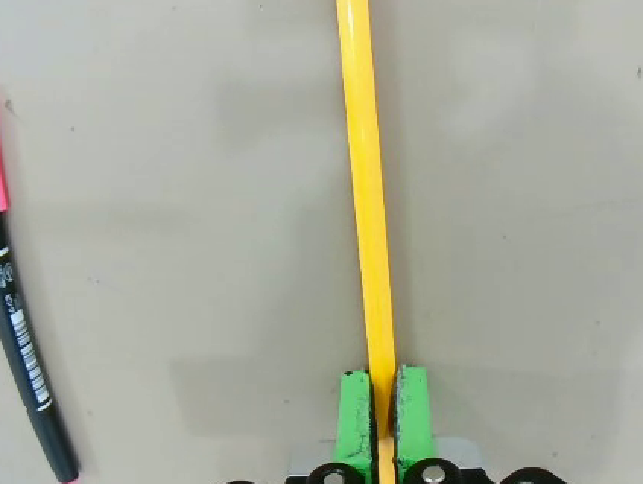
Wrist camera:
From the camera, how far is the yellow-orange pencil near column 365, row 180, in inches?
5.0in

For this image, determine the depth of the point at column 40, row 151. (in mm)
138mm

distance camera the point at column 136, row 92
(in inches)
5.1in

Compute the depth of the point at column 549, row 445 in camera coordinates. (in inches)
5.9in

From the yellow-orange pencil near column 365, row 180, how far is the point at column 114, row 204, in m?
0.067m

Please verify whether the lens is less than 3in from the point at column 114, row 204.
No

